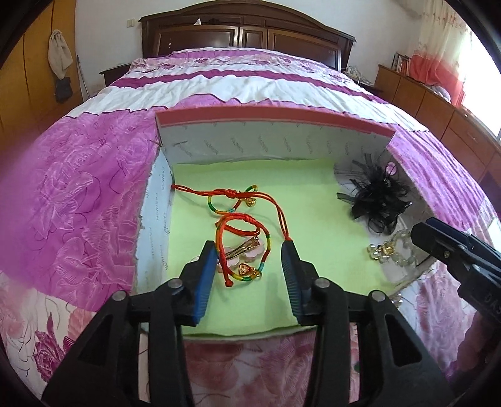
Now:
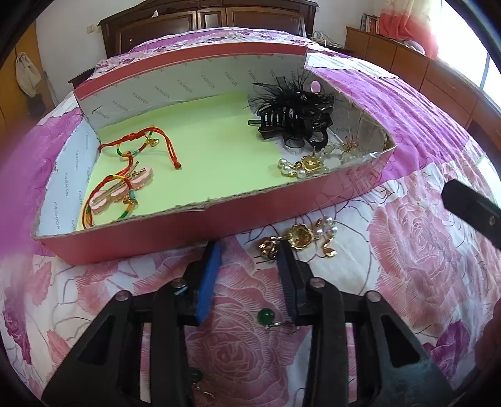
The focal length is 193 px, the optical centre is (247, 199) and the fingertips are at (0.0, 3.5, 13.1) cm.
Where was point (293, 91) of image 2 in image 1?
[380, 176]
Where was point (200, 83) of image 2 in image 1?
[301, 145]
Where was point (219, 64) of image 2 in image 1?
[326, 132]
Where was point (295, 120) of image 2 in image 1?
[381, 206]
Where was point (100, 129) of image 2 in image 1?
[177, 165]
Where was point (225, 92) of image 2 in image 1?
[318, 158]
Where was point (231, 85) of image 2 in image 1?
[326, 152]
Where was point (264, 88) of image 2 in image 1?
[360, 169]
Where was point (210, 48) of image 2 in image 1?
[323, 115]
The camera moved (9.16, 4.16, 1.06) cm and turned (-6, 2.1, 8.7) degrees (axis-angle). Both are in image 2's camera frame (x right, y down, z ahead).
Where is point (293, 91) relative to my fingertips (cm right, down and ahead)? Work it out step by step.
Same point in image 1: (380, 176)
Lens distortion: too large to triangulate
Estimated depth ≈ 16.4 cm
Right of the camera ≈ 4.6 cm
Down from the camera ≈ -10.6 cm
From the fingertips = (right, down, depth) − fingertips = (4.6, -10.6, 16.4) − (0.0, 3.5, 13.1) = (4.6, -14.1, 3.3) cm
Would closing now pinch that exact spot? no
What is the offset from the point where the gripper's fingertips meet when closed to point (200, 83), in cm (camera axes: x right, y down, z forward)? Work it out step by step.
Same point in image 1: (301, 145)
Lens distortion: too large to triangulate
Estimated depth ≈ 17.8 cm
Right of the camera ≈ -5.1 cm
Down from the camera ≈ -12.7 cm
From the fingertips = (right, down, depth) − fingertips = (-5.1, -12.7, 17.8) − (0.0, 3.5, 13.1) = (-5.1, -16.2, 4.7) cm
Would closing now pinch that exact spot? no
